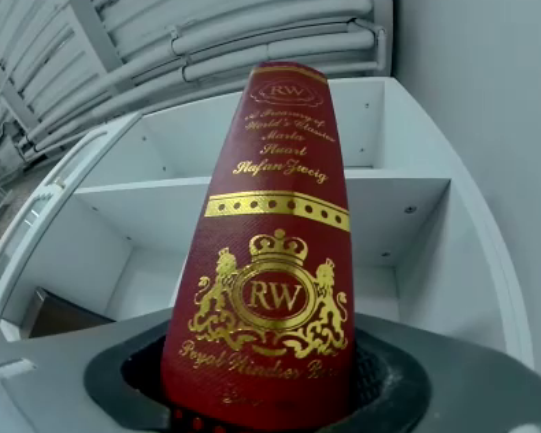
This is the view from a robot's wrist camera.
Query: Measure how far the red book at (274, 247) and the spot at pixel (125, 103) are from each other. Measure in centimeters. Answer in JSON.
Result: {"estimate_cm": 165.0}
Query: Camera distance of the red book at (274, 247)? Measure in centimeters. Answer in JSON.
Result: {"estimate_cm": 7.5}
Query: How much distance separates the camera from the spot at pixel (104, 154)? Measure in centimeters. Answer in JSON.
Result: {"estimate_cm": 43.6}
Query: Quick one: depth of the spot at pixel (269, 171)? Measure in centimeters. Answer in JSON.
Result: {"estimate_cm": 9.0}
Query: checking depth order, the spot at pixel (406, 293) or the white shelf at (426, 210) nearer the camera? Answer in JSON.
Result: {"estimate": "white shelf at (426, 210)"}
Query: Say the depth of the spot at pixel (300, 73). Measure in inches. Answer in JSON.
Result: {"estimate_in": 4.8}
